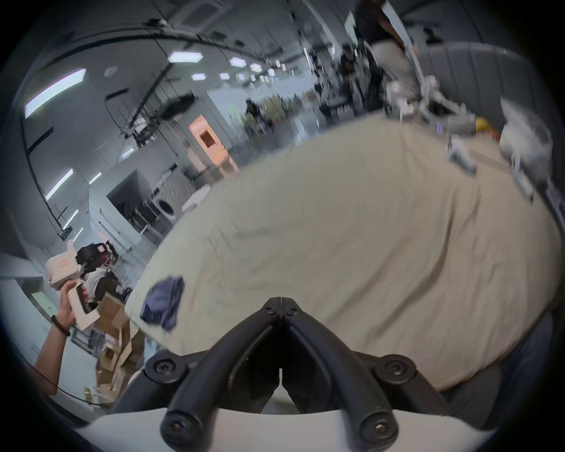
Compute the depth of the point at (x=156, y=189) in camera coordinates. Report lengths in centimetres. Use a full sentence. The depth of the point at (x=156, y=189) is 212.4 cm.
Compute the depth of the point at (x=355, y=172) in camera coordinates. Report lengths in centimetres. Use a full sentence. The depth of the point at (x=355, y=172) is 44.2 cm.
Compute the depth of the point at (x=378, y=348) in camera coordinates. Report lengths in centimetres. Use a full sentence. The depth of the point at (x=378, y=348) is 15.6 cm.
Compute the depth of the point at (x=260, y=291) in camera coordinates. Report lengths in centimetres. Use a full sentence. The depth of the point at (x=260, y=291) is 32.2 cm.
